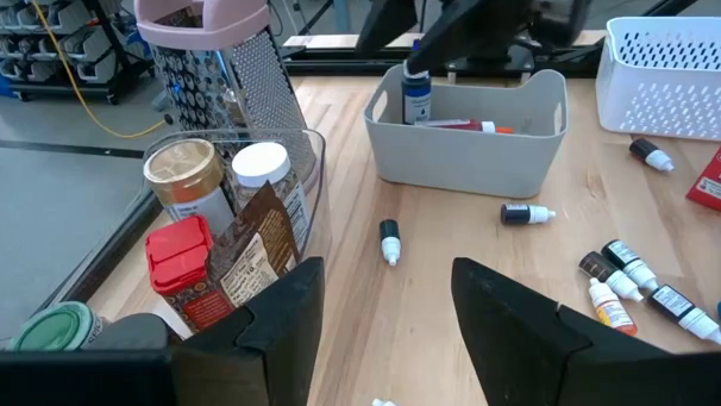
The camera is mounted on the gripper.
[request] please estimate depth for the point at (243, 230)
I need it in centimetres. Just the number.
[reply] 24
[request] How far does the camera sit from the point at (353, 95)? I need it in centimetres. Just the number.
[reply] 60
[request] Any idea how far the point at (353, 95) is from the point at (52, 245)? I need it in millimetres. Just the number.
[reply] 1735
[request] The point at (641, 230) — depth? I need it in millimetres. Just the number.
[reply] 355
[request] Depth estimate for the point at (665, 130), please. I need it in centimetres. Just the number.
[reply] 44
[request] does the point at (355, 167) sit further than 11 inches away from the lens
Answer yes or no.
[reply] yes
